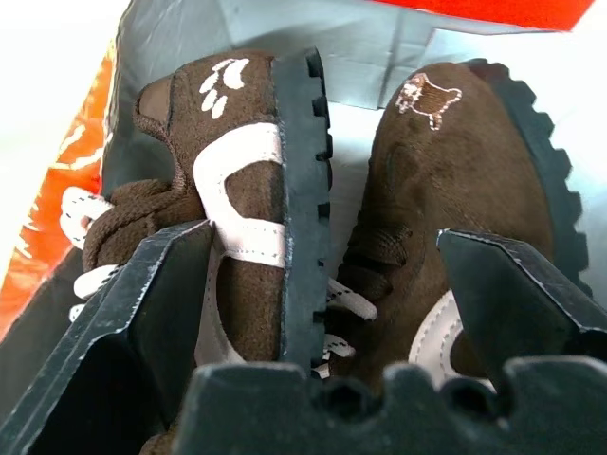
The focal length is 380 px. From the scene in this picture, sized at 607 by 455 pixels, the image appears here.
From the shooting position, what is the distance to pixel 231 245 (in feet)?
0.333

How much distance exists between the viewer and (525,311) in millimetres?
70

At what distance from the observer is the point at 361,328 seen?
0.108 meters

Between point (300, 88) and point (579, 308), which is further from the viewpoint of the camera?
point (300, 88)

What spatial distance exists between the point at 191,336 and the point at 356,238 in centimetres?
6.9

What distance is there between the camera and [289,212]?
9.1cm

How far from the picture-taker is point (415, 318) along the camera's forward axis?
0.337 feet

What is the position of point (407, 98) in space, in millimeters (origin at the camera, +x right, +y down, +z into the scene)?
(36, -43, 125)

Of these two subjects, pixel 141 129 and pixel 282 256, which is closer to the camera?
pixel 282 256

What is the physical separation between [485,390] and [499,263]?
0.103 feet

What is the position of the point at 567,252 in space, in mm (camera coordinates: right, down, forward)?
(83, 8, 115)

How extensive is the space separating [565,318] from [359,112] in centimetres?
14.0

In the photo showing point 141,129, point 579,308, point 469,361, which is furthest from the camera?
point 141,129

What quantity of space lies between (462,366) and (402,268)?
0.030 m

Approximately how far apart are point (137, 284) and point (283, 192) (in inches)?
1.70

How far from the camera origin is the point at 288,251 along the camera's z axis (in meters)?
0.091

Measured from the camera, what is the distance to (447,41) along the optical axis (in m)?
0.158

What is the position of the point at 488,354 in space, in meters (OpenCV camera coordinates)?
(0.042, 0.029, 0.083)

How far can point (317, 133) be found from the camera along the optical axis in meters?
0.097

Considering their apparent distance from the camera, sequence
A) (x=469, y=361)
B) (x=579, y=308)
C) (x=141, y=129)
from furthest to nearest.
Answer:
(x=141, y=129), (x=469, y=361), (x=579, y=308)

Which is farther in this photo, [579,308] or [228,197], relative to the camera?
[228,197]

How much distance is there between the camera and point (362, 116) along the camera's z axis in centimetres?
18.1

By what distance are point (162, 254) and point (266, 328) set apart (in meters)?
0.037
